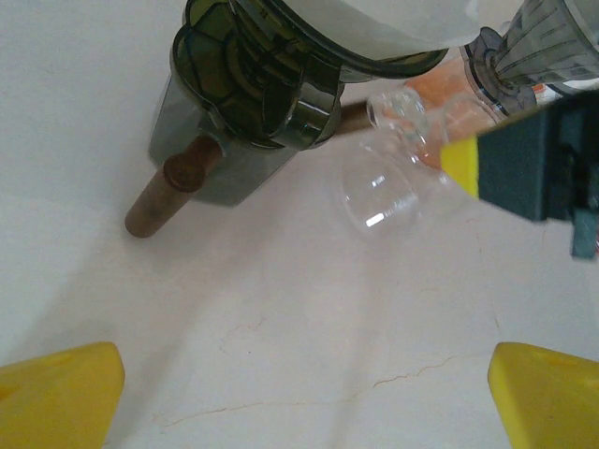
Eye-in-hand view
### What's the camera's distance to the surface at (x=487, y=371)? Roughly is fine.
It's 0.35 meters away.

### How far into the scene is the dark dripper @ (x=253, y=84), counting from the camera? Roughly is fine.
Roughly 0.18 meters.

### Out of the surface at (x=258, y=223) and the surface at (x=482, y=217), which one is the farther away?
The surface at (x=482, y=217) sits farther back.

